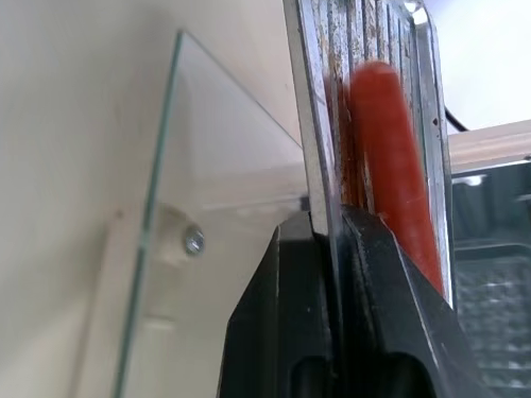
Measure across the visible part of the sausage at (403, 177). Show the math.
Physical size ≈ 1.5 cm
Opposite edges: (370, 185), (423, 173)
Size in the image = √((423 - 370)² + (185 - 173)²) = 54 px
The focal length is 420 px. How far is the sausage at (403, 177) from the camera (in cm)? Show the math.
Depth = focal length · physical size / size in the image = 420 · 1.5 / 54 = 11.7 cm
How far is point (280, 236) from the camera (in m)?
0.07
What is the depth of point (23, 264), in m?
0.13
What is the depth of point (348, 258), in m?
0.07
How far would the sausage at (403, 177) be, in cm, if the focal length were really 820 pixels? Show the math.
Depth = focal length · physical size / size in the image = 820 · 1.5 / 54 = 22.8 cm
